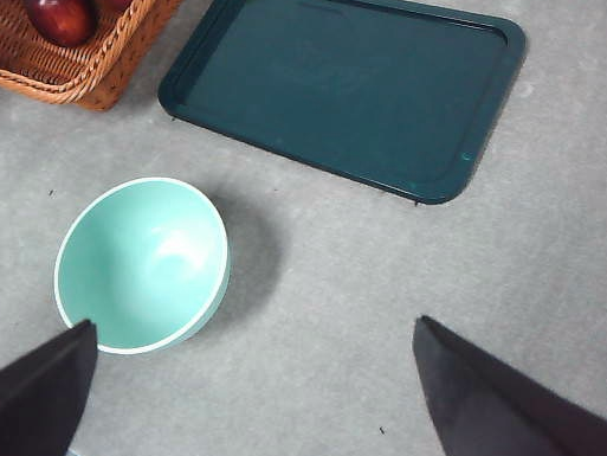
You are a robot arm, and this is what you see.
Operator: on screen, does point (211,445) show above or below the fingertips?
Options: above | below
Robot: below
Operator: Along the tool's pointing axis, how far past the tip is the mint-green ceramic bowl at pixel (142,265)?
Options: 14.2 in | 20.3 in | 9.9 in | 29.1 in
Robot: 9.9 in
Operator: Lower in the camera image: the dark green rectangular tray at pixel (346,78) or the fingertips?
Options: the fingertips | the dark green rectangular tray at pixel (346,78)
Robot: the fingertips
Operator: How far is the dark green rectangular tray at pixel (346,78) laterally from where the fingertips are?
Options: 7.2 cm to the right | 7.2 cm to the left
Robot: 7.2 cm to the right
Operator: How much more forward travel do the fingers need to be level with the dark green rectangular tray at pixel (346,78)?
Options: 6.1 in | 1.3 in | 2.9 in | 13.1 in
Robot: 13.1 in
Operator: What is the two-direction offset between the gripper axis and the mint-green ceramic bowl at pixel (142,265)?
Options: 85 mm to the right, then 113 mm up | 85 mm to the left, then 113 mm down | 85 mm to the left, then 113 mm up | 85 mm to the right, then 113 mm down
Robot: 85 mm to the left, then 113 mm down
